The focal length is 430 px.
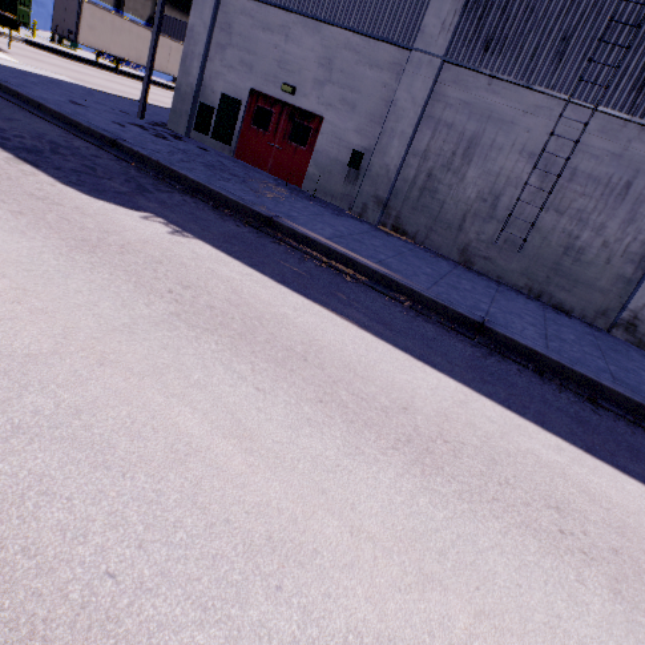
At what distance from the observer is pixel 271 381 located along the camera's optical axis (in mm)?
4571

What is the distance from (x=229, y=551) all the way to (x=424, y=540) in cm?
152

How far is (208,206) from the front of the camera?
30.9ft

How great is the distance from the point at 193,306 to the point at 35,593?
11.2 ft

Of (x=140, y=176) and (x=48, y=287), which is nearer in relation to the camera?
(x=48, y=287)

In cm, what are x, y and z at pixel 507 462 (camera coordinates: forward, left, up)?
(470, -205, -152)

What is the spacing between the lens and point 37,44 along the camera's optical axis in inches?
1131

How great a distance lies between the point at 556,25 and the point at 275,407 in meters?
11.7

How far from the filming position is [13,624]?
7.30 ft

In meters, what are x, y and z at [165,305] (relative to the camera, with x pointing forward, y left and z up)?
(5.19, 1.85, 0.23)

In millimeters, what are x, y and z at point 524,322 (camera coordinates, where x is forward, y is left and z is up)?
(8949, -4378, 25)

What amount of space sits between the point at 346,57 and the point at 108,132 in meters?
7.09

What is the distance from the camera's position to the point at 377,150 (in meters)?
12.3

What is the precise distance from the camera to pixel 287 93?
13.3 m

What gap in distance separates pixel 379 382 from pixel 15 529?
365 cm

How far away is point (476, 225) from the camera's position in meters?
11.8

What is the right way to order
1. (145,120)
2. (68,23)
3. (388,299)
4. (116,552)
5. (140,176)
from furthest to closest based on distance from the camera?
(68,23)
(145,120)
(140,176)
(388,299)
(116,552)

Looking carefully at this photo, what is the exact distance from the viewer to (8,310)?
417cm

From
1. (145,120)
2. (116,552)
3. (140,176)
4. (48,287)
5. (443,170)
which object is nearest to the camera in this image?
(116,552)

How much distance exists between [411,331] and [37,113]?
37.8 ft

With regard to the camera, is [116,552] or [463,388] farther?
[463,388]

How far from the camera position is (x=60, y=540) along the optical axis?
260 cm

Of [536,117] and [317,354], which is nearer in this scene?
[317,354]
